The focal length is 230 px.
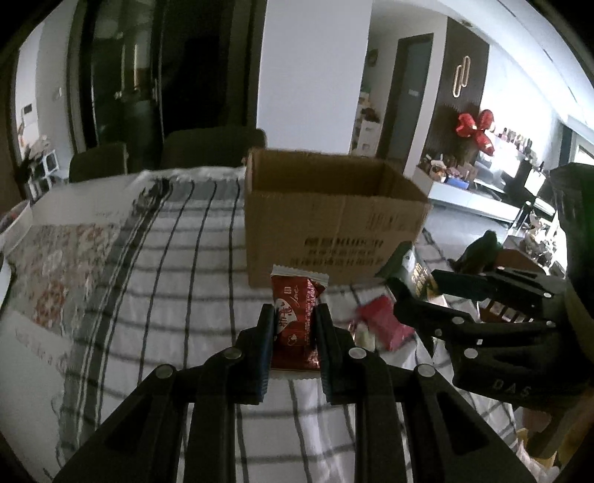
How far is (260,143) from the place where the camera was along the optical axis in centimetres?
65.0

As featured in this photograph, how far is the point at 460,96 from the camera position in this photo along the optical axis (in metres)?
1.498

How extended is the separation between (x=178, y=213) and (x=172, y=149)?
35.7 centimetres

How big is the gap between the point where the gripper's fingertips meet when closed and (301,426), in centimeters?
15.1

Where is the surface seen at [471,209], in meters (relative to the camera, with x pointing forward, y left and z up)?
(2.064, -2.091, 0.506)

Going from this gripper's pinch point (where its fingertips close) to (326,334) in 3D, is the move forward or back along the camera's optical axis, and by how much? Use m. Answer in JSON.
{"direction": "back", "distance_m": 0.039}

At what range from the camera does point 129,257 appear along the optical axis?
0.326m

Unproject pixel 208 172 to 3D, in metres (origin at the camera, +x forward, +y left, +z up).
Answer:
(0.593, 0.246, 0.228)

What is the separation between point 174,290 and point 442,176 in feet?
7.684

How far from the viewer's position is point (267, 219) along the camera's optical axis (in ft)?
0.763

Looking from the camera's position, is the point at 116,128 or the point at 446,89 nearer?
the point at 116,128

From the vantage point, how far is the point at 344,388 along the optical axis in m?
0.067

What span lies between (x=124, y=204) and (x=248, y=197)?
46.2cm

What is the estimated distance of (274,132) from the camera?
123.3cm

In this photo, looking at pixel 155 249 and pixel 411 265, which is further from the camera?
pixel 155 249

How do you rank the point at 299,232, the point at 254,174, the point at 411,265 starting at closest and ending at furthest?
the point at 411,265 → the point at 299,232 → the point at 254,174

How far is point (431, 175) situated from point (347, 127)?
1200mm

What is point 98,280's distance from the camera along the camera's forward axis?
0.279m

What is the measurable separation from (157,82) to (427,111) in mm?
2501

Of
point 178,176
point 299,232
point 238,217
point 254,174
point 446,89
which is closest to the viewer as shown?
point 299,232

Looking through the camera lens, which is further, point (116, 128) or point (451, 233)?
point (451, 233)

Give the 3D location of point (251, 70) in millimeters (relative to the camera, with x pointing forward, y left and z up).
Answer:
(955, 237, 1016)

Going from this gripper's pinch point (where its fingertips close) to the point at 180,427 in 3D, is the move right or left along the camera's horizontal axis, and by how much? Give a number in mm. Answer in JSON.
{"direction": "left", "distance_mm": 37}

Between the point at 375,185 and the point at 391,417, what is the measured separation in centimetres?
38.3

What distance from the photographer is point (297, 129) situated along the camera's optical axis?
1230 millimetres

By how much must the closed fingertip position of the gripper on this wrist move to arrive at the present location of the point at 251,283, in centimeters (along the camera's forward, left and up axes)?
(17.3, 5.7, -0.7)

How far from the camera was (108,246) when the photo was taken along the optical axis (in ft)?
1.115
